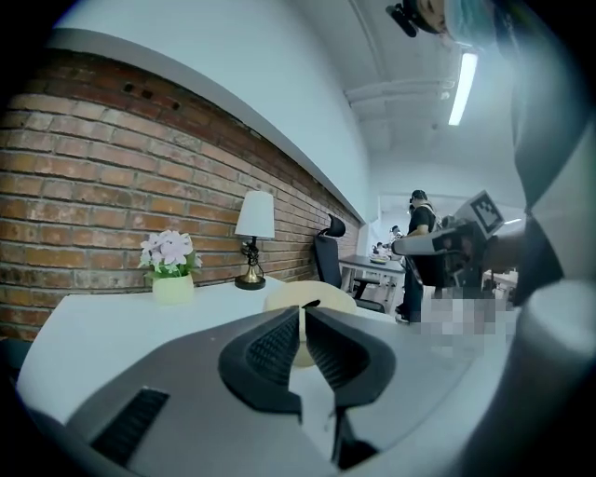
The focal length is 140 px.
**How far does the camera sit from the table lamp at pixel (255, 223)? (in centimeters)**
50.4 cm

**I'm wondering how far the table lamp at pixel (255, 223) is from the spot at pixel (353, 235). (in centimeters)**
226.8 cm

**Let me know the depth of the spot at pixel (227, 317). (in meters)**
0.321 m

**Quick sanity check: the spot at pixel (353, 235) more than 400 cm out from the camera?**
no

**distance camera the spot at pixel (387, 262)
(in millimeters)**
2009 mm

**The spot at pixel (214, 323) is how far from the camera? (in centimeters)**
28.1 cm

